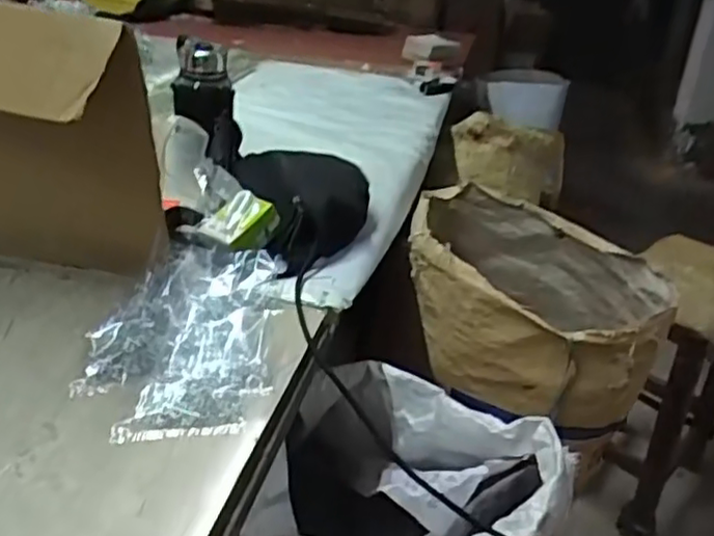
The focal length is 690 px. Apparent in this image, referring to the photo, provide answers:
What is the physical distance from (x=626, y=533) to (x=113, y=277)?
1.250 metres

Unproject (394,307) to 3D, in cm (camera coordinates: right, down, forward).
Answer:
(5.8, 6.1, 105.3)

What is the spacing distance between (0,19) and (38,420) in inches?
12.96

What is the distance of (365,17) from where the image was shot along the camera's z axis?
97.46 inches

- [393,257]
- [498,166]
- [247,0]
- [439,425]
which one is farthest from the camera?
[247,0]

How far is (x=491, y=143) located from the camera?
1662 millimetres

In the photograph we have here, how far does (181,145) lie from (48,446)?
444 millimetres

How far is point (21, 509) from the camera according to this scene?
445 mm

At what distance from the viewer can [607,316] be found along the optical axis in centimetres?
110.4

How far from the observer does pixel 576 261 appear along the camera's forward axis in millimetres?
1123

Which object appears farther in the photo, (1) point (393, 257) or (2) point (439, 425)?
(1) point (393, 257)

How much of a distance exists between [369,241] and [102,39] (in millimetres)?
386

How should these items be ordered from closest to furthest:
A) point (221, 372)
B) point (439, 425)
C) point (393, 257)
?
point (221, 372) < point (439, 425) < point (393, 257)

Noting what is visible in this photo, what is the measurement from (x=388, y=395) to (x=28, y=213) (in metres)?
0.419

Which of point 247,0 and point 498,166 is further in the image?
point 247,0

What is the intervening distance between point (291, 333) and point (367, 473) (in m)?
0.263

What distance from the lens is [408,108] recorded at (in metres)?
1.543

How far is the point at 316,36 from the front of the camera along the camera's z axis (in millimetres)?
2299

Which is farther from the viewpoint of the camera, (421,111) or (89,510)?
(421,111)

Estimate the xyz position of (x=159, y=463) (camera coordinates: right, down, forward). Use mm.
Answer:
(-141, 139, 491)

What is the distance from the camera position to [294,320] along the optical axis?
0.665 meters

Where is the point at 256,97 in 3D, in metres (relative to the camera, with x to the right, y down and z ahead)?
(-0.215, -0.367, 1.483)

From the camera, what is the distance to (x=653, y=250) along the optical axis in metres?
1.431
